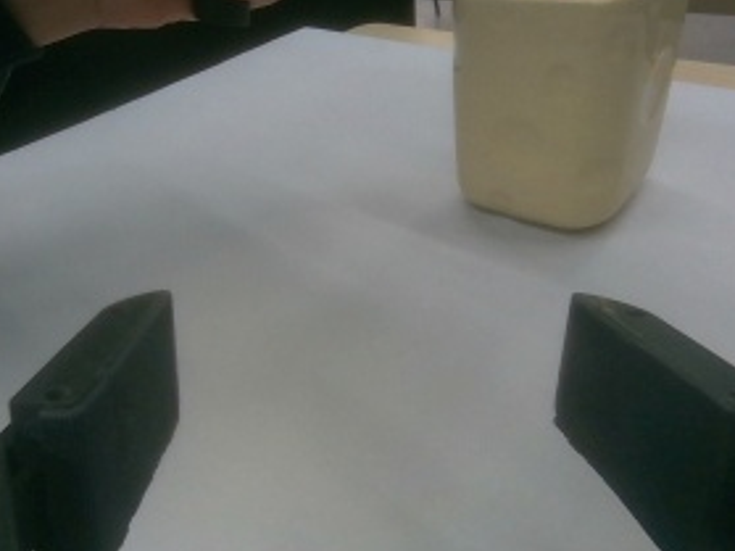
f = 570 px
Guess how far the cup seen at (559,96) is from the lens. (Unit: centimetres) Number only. 25.3
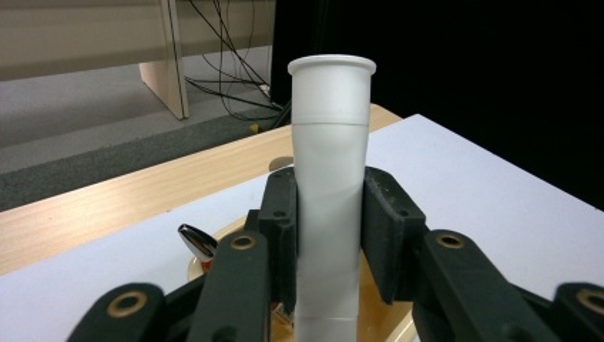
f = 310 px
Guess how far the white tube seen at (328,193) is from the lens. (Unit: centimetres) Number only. 8.1
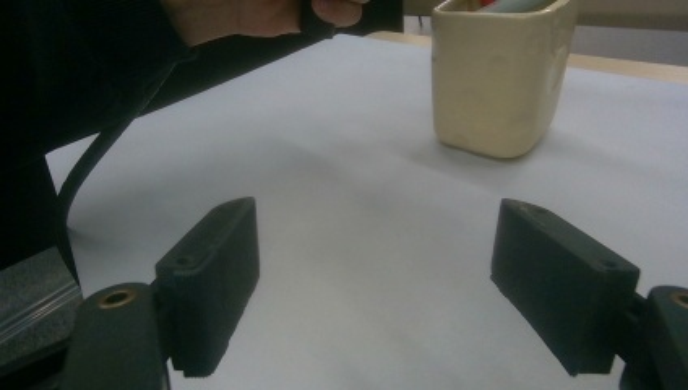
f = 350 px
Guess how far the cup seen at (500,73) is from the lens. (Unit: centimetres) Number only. 24.0
